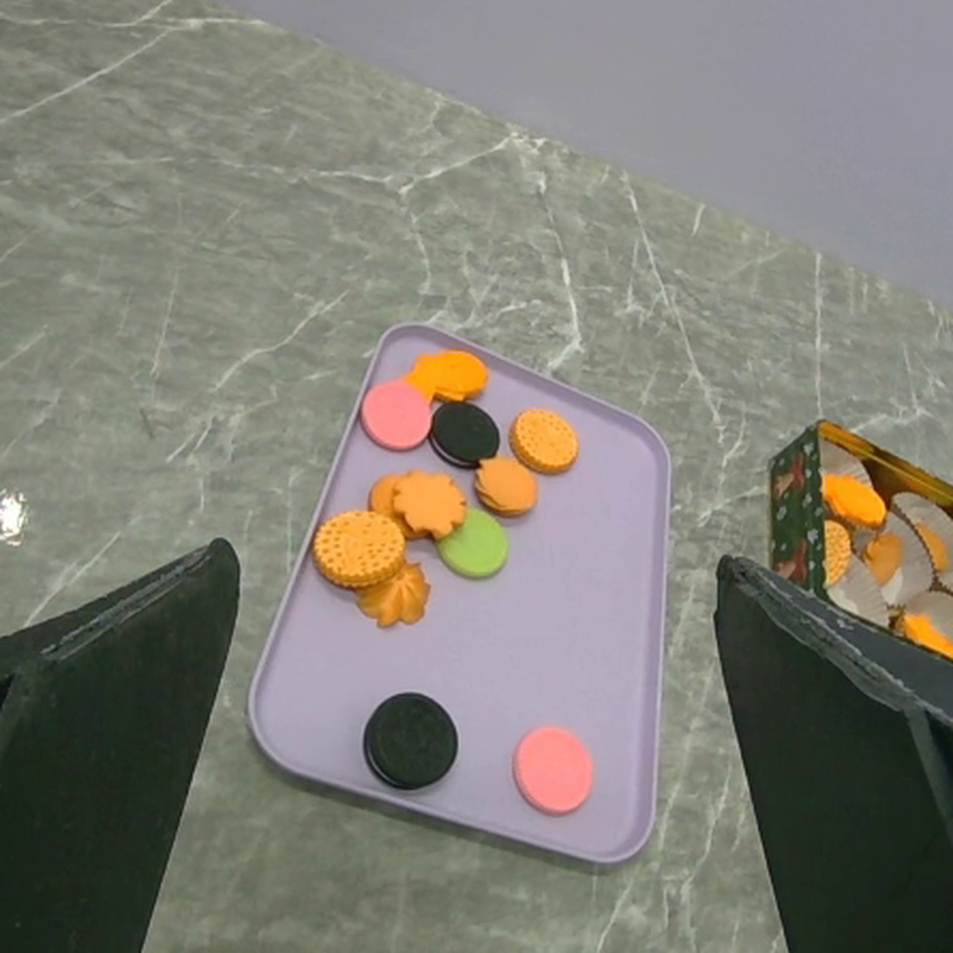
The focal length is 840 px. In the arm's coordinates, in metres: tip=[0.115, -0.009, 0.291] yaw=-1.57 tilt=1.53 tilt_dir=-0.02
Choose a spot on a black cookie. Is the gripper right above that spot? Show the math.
Black cookie: at (412, 733)
Going straight down, the gripper lands at: (214, 871)
Offset right in the image: about 0.078 m
Offset up in the image: about 0.067 m
Image right, in the arm's axes = (cos(yaw), sin(yaw)) = (cos(-1.57), sin(-1.57)) = (0.001, -1.000)
Image up, in the arm's axes = (-sin(yaw), cos(yaw)) = (1.000, 0.001)
Move = offset right * image right + offset up * image up = 0.078 * (0.001, -1.000) + 0.067 * (1.000, 0.001) = (0.067, -0.078) m
Goal = tip + move = (0.115, -0.009) + (0.067, -0.078) = (0.182, -0.087) m
Distance to move = sqrt(0.067^2 + (-0.078)^2) = 0.103 m
Lined up (within 0.02 m)? 0.103 >= 0.02, so no
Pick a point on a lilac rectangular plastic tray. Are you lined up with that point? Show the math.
Lilac rectangular plastic tray: at (549, 641)
Going straight down, the gripper lands at: (214, 871)
Offset right in the image: about 0.160 m
Offset up in the image: about 0.137 m
Image right, in the arm's axes = (cos(yaw), sin(yaw)) = (cos(-1.57), sin(-1.57)) = (0.001, -1.000)
Image up, in the arm's axes = (-sin(yaw), cos(yaw)) = (1.000, 0.001)
Move = offset right * image right + offset up * image up = 0.160 * (0.001, -1.000) + 0.137 * (1.000, 0.001) = (0.137, -0.160) m
Goal = tip + move = (0.115, -0.009) + (0.137, -0.160) = (0.252, -0.169) m
Distance to move = sqrt(0.137^2 + (-0.160)^2) = 0.211 m
Lined up (within 0.02 m)? 0.211 >= 0.02, so no
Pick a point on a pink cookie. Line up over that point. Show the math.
Pink cookie: at (397, 416)
Going straight down, the gripper lands at: (214, 871)
Offset right in the image: about 0.052 m
Offset up in the image: about 0.261 m
Image right, in the arm's axes = (cos(yaw), sin(yaw)) = (cos(-1.57), sin(-1.57)) = (0.001, -1.000)
Image up, in the arm's axes = (-sin(yaw), cos(yaw)) = (1.000, 0.001)
Move = offset right * image right + offset up * image up = 0.052 * (0.001, -1.000) + 0.261 * (1.000, 0.001) = (0.261, -0.052) m
Goal = tip + move = (0.115, -0.009) + (0.261, -0.052) = (0.376, -0.061) m
Distance to move = sqrt(0.261^2 + (-0.052)^2) = 0.266 m
Lined up already (within 0.02 m)? 0.266 >= 0.02, so no
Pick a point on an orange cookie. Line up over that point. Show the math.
Orange cookie: at (540, 433)
Going straight down, the gripper lands at: (214, 871)
Offset right in the image: about 0.149 m
Offset up in the image: about 0.279 m
Image right, in the arm's axes = (cos(yaw), sin(yaw)) = (cos(-1.57), sin(-1.57)) = (0.001, -1.000)
Image up, in the arm's axes = (-sin(yaw), cos(yaw)) = (1.000, 0.001)
Move = offset right * image right + offset up * image up = 0.149 * (0.001, -1.000) + 0.279 * (1.000, 0.001) = (0.279, -0.149) m
Goal = tip + move = (0.115, -0.009) + (0.279, -0.149) = (0.394, -0.158) m
Distance to move = sqrt(0.279^2 + (-0.149)^2) = 0.316 m
Lined up already (within 0.02 m)? 0.316 >= 0.02, so no
